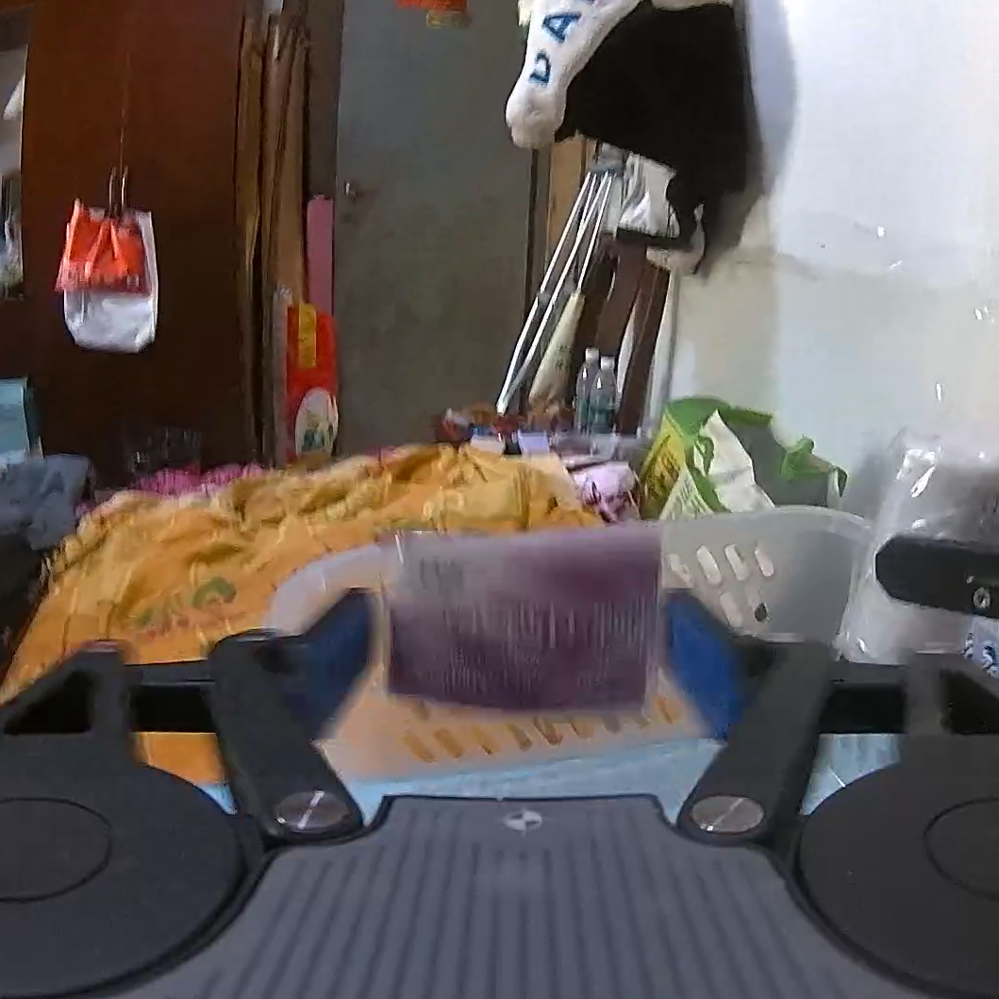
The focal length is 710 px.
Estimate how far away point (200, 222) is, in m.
2.017
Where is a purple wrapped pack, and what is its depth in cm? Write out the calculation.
Location: (524, 627)
Edge pixels: (522, 534), (526, 713)
Span in pixels = √((526 - 522)² + (713 - 534)²) = 179 px
Real span ≈ 3.6 cm
Distance = focal length × real span / span in pixels = 710 × 3.6 / 179 = 14.3 cm
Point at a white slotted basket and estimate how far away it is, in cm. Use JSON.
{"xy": [763, 566], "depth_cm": 33.1}
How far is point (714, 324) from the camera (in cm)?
141.9
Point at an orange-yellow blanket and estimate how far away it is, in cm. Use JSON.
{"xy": [291, 528], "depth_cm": 104.0}
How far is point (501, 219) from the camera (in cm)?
261.1
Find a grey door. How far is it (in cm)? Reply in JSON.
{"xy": [424, 198], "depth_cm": 249.7}
